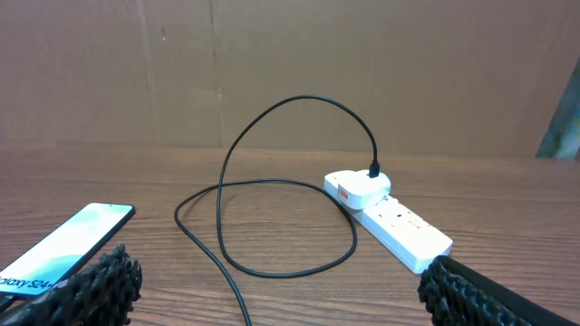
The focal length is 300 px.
- What is the distance between the camera and the point at [72, 166]?
- roughly 561 mm
- what is distance of the point at [284, 210] to the camera
- roughly 435 mm
- Which lies at a shorter distance from the camera: the point at [105, 116] or the point at [439, 23]?
- the point at [439, 23]
- How far does the point at [534, 253] lie from the point of view of this shot?
- roughly 355 mm
- How far from the camera would you say the point at [497, 215] is?
- roughly 423 mm
